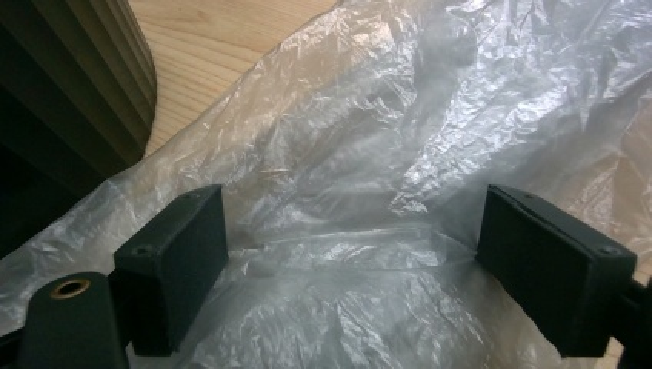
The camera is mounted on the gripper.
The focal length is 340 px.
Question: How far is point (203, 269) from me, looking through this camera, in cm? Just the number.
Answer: 7.6

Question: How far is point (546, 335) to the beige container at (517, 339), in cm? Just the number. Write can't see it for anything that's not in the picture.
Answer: can't see it

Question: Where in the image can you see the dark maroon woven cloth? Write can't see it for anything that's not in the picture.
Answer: can't see it

